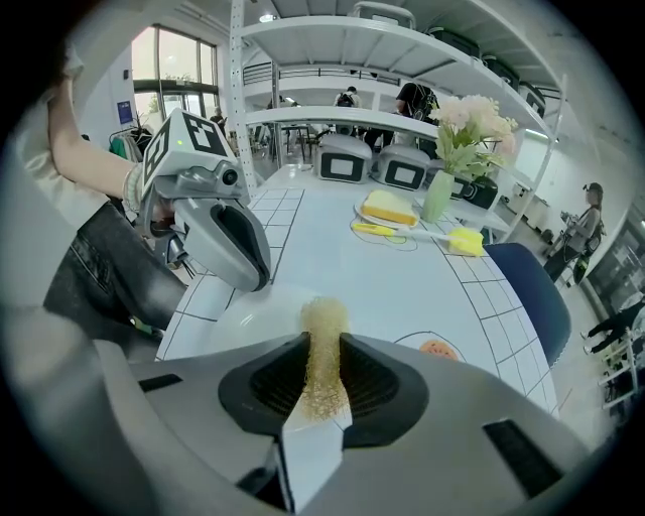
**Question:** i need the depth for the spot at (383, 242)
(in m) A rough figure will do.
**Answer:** 0.27m, roughly.

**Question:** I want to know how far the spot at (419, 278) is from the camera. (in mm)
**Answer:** Depth: 214mm.

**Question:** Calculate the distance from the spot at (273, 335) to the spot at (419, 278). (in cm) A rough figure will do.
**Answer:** About 22cm, straight-line.

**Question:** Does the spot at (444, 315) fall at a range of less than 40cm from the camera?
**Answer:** yes

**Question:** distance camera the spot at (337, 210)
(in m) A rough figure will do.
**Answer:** Its depth is about 0.35m.

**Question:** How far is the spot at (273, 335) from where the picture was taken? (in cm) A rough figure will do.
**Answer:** It's roughly 15cm from the lens.

